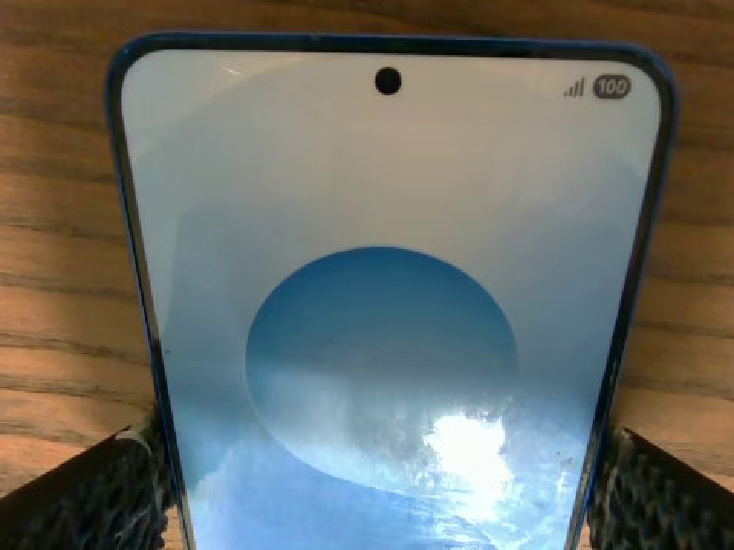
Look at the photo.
<question>What is the depth value of pixel [97, 339]?</question>
<answer>9.0 centimeters</answer>
<question>How much is the distance from pixel [6, 46] to pixel [97, 339]?</question>
<answer>4.8 centimeters</answer>
<question>Give the depth of pixel [6, 46] relative to the camera.</question>
<answer>7.2 centimeters</answer>
